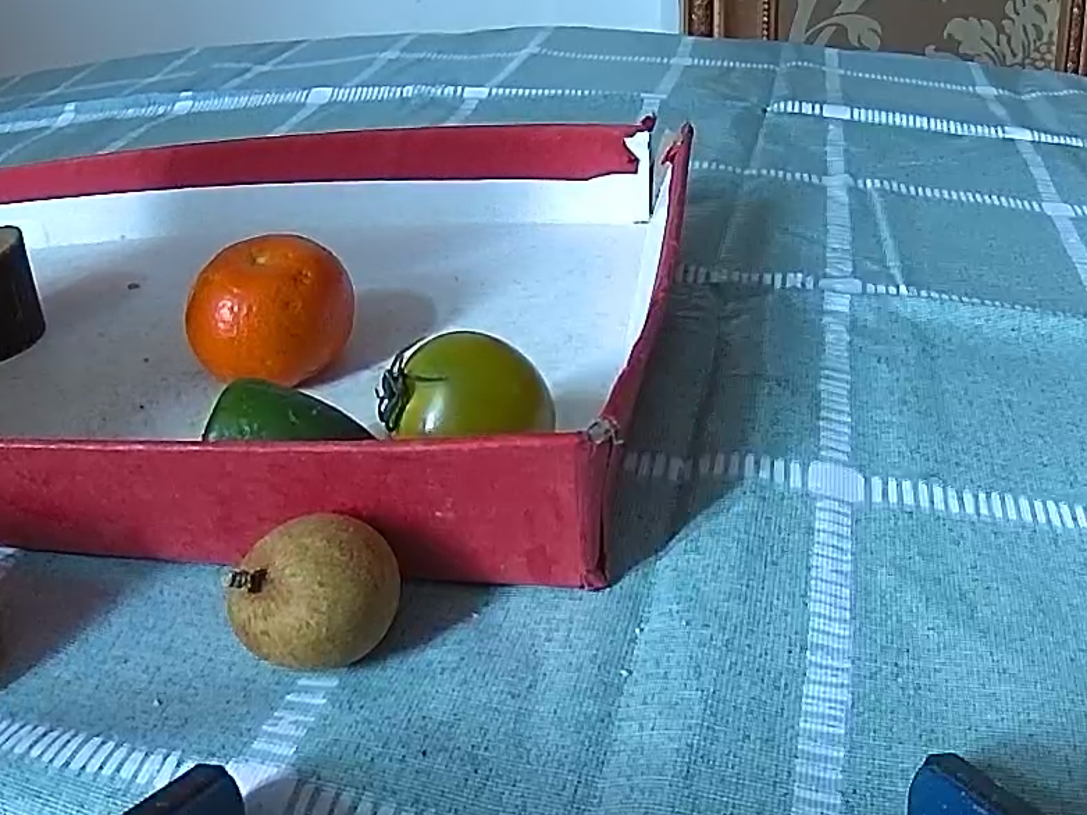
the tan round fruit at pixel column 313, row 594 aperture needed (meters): 0.03
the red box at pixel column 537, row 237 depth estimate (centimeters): 33
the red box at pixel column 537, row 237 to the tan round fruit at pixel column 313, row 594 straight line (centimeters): 19
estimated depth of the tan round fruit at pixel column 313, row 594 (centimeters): 17
